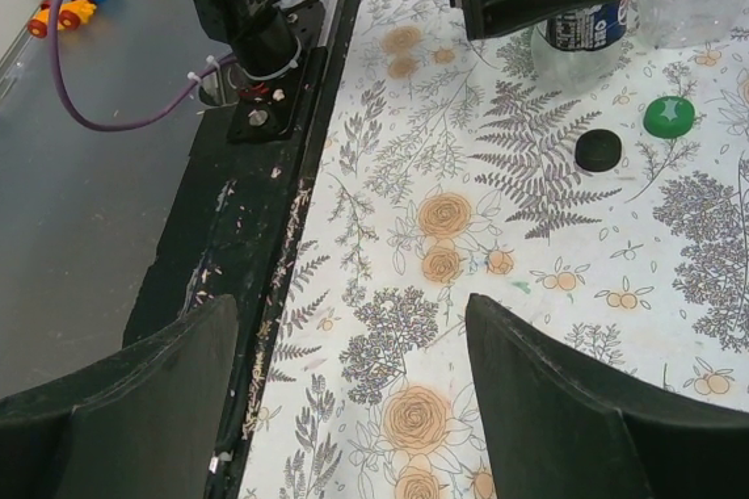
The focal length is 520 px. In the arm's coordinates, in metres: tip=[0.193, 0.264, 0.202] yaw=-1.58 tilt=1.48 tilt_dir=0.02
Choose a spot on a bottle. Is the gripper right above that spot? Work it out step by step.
Bottle: at (575, 47)
Going straight down, the gripper lands at: (450, 448)
Error right in the picture ≈ 0.123 m
Error up in the picture ≈ 0.251 m
Picture right, in the arm's axes = (cos(yaw), sin(yaw)) = (cos(-1.58), sin(-1.58)) = (-0.009, -1.000)
Picture up, in the arm's axes = (-sin(yaw), cos(yaw)) = (1.000, -0.009)
Move = error right × picture right + error up × picture up = 0.123 × (-0.009, -1.000) + 0.251 × (1.000, -0.009) = (0.250, -0.125) m
Target = tip + move = (0.193, 0.264) + (0.250, -0.125) = (0.443, 0.139) m
Distance to move = √(0.250² + (-0.125)²) = 0.280 m
Lined up (within 0.02 m)? 0.280 ≥ 0.02, so no
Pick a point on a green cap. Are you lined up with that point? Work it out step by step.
Green cap: at (668, 117)
Going straight down, the gripper lands at: (450, 448)
Error right in the picture ≈ 0.171 m
Error up in the picture ≈ 0.197 m
Picture right, in the arm's axes = (cos(yaw), sin(yaw)) = (cos(-1.58), sin(-1.58)) = (-0.009, -1.000)
Picture up, in the arm's axes = (-sin(yaw), cos(yaw)) = (1.000, -0.009)
Move = error right × picture right + error up × picture up = 0.171 × (-0.009, -1.000) + 0.197 × (1.000, -0.009) = (0.195, -0.173) m
Target = tip + move = (0.193, 0.264) + (0.195, -0.173) = (0.388, 0.091) m
Distance to move = √(0.195² + (-0.173)²) = 0.261 m
Lined up (within 0.02 m)? 0.261 ≥ 0.02, so no
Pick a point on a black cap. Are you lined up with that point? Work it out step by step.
Black cap: at (598, 146)
Going straight down, the gripper lands at: (450, 448)
Error right in the picture ≈ 0.124 m
Error up in the picture ≈ 0.185 m
Picture right, in the arm's axes = (cos(yaw), sin(yaw)) = (cos(-1.58), sin(-1.58)) = (-0.009, -1.000)
Picture up, in the arm's axes = (-sin(yaw), cos(yaw)) = (1.000, -0.009)
Move = error right × picture right + error up × picture up = 0.124 × (-0.009, -1.000) + 0.185 × (1.000, -0.009) = (0.184, -0.126) m
Target = tip + move = (0.193, 0.264) + (0.184, -0.126) = (0.377, 0.138) m
Distance to move = √(0.184² + (-0.126)²) = 0.223 m
Lined up (within 0.02 m)? 0.223 ≥ 0.02, so no
